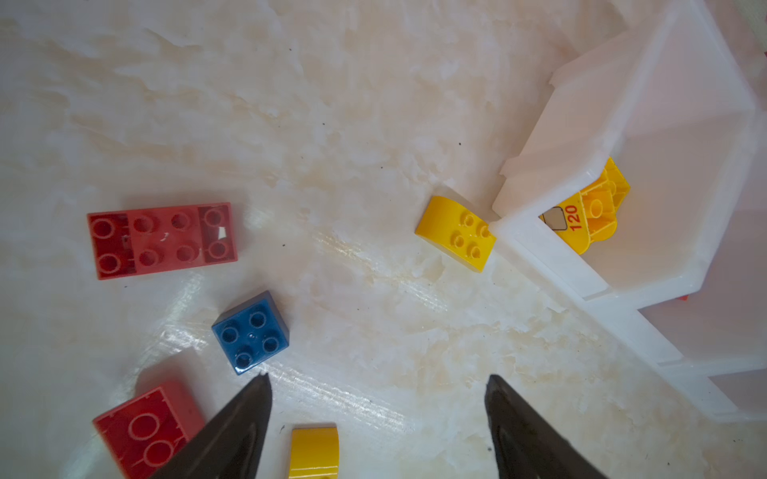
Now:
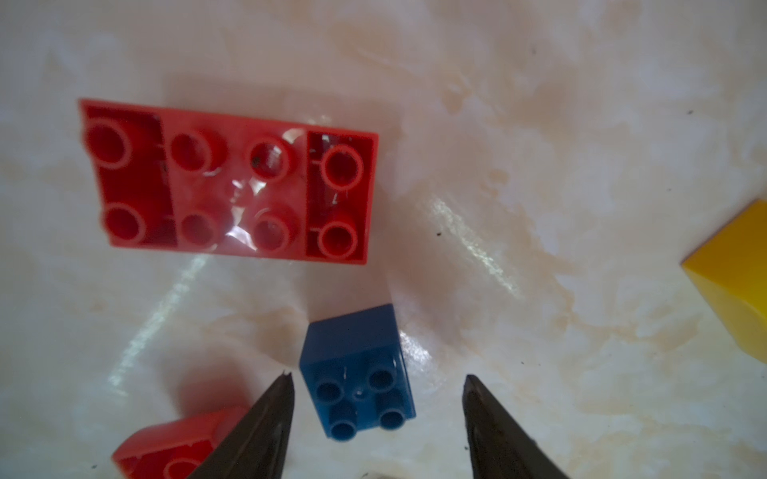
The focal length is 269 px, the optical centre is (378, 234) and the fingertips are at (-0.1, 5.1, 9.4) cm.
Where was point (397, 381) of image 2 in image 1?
[270, 322]
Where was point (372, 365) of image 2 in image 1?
[252, 313]
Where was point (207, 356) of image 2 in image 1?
[157, 335]
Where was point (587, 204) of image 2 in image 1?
[354, 214]
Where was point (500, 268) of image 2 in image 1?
[323, 255]
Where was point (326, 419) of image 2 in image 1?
[231, 354]
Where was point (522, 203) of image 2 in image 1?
[321, 220]
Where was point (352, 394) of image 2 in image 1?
[246, 336]
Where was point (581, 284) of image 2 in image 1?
[370, 255]
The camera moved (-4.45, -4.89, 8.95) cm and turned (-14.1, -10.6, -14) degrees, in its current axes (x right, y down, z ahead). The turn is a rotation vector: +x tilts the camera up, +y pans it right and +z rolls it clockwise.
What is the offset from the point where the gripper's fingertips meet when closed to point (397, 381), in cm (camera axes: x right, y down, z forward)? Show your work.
In image 1: (270, 322)
Lens distortion: small
With the camera's turn undone = (270, 322) rotated by (14.1, 10.6, 14) degrees = (318, 230)
Parallax in y = 230 − 381 = -151 px
Pixels from centre = 230 − 234 = -4 px
Depth = (focal length × move down − pixels from centre × move ahead) ÷ parallax = (269 × (-4.89) − (-4) × 8.95) ÷ (-151) = (-1315.41 − (-35.8)) ÷ (-151) = -1279.61 ÷ (-151) = 8.5 cm
Right of the camera ≈ 0.6 cm
Down from the camera ≈ 4.3 cm
From the fingertips = (right, down, depth) − fingertips = (0.6, 4.3, 8.5) − (-0.1, 5.1, 9.4) = (0.7, -0.8, -0.9) cm
If I closed now, would that point be between the fingertips? maybe
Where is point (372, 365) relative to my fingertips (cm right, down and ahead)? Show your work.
In image 1: (252, 313)
Lens distortion: small
With the camera's turn undone = (252, 313) rotated by (14.1, 10.6, 14) degrees = (305, 219)
Parallax in y = 219 − 365 = -146 px
Pixels from centre = 219 − 234 = -15 px
Depth = (focal length × move down − pixels from centre × move ahead) ÷ parallax = (269 × (-4.89) − (-15) × 8.95) ÷ (-146) = (-1315.41 − (-134.25)) ÷ (-146) = -1181.16 ÷ (-146) = 8.1 cm
Right of the camera ≈ -0.2 cm
Down from the camera ≈ 3.7 cm
From the fingertips = (right, down, depth) − fingertips = (-0.2, 3.7, 8.1) − (-0.1, 5.1, 9.4) = (-0.1, -1.4, -1.3) cm
If I closed now, would that point be between the fingertips? maybe
